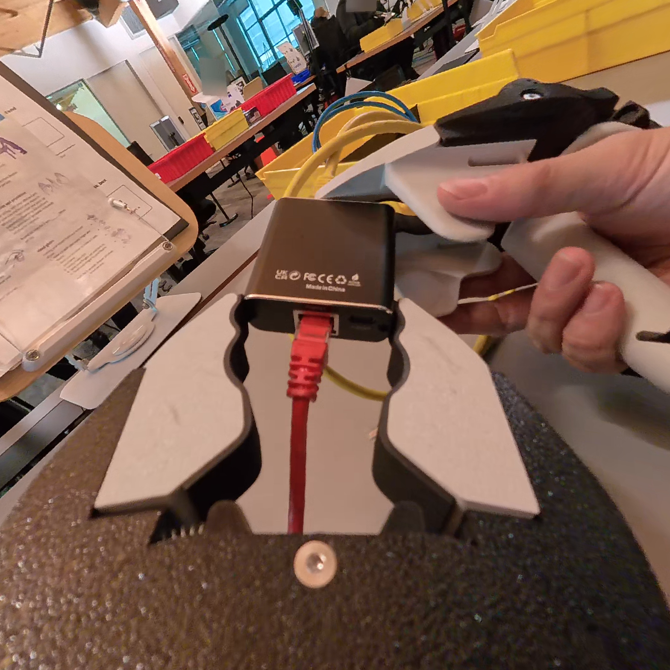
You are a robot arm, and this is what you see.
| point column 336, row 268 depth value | 123 mm |
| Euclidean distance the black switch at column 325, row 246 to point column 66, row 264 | 404 mm |
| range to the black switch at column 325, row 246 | 129 mm |
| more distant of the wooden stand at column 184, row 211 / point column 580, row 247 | the wooden stand at column 184, row 211 |
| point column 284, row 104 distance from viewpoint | 1936 mm |
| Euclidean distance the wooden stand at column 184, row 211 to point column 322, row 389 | 353 mm |
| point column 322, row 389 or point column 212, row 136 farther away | point column 212, row 136 |
